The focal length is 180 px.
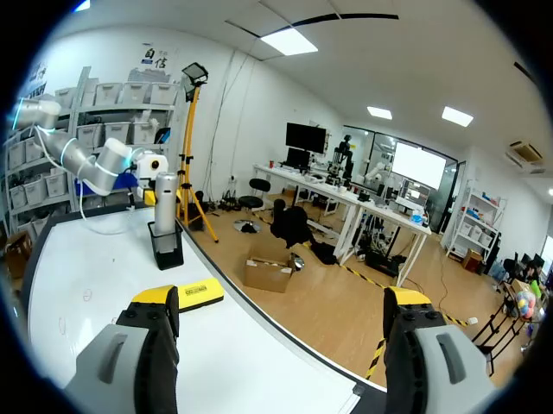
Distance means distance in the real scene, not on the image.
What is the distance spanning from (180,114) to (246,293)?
2.282 meters

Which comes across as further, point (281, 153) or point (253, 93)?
point (281, 153)

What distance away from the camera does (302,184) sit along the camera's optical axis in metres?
2.044

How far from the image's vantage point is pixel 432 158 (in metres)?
1.358

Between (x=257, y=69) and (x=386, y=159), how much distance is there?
14.522 ft

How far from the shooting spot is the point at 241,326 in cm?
28.3

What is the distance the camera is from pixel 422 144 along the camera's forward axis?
12.605 feet

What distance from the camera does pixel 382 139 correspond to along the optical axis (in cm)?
471.4

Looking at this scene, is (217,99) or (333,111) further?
(333,111)

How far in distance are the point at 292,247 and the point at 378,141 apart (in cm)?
476.3

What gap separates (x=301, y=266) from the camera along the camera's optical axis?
1745 mm

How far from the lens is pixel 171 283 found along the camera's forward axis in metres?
0.331

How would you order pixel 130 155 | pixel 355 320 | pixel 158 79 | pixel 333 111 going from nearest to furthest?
1. pixel 130 155
2. pixel 355 320
3. pixel 158 79
4. pixel 333 111

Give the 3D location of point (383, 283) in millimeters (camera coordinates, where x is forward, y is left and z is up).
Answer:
(1656, -1117, -792)

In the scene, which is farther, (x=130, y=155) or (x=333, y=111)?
(x=333, y=111)

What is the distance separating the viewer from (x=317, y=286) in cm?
152.0

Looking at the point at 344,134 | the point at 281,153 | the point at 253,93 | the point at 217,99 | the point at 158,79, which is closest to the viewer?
the point at 158,79

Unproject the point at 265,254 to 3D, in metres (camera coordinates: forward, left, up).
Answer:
(1.611, 0.139, -0.388)

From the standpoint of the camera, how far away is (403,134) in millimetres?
4178

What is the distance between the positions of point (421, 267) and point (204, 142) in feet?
12.269

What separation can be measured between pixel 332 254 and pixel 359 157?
448.9cm

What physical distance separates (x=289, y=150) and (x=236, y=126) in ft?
3.216

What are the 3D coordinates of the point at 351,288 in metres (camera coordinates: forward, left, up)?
(1.542, -0.671, -0.743)
